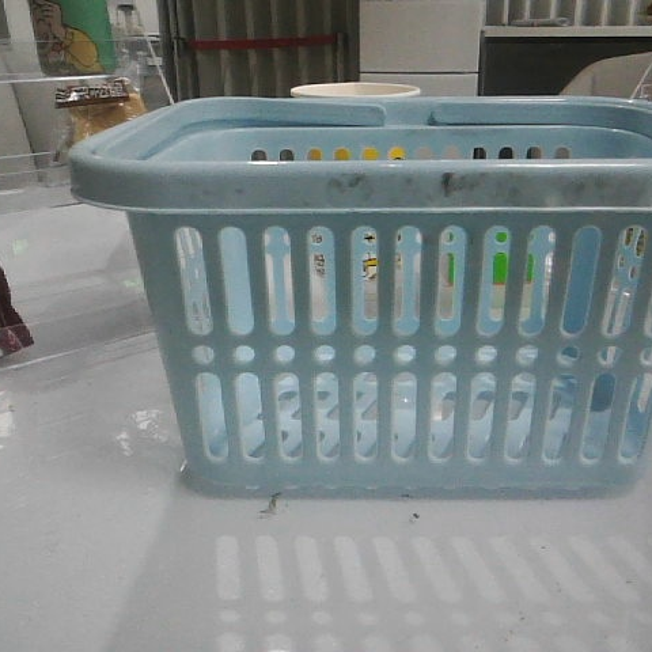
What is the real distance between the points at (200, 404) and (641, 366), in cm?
21.5
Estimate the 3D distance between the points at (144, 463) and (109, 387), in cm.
10.2
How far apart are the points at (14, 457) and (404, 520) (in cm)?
23.3
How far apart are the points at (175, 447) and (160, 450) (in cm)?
0.9
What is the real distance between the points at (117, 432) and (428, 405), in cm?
21.0
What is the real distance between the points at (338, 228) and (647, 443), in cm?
19.2
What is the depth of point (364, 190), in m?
0.259
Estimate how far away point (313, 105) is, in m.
0.458
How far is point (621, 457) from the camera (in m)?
0.342
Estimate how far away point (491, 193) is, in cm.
25.9
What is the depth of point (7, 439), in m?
0.409
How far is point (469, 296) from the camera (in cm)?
29.9
